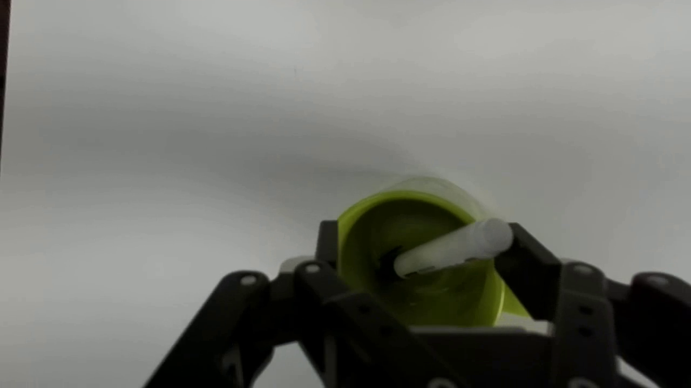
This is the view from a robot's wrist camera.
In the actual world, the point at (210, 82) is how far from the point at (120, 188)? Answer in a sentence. The point at (120, 188) lies at a distance from the point at (210, 82) of about 13.0 cm.
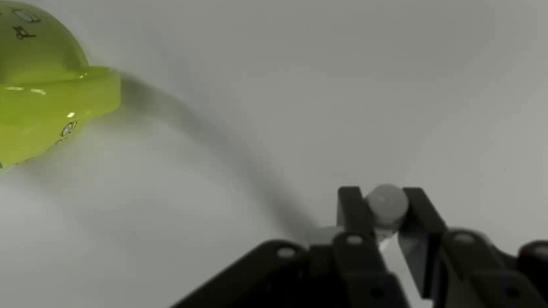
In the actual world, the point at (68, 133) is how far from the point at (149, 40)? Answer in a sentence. The point at (149, 40) lies at a distance from the point at (68, 133) of about 6.6 cm.
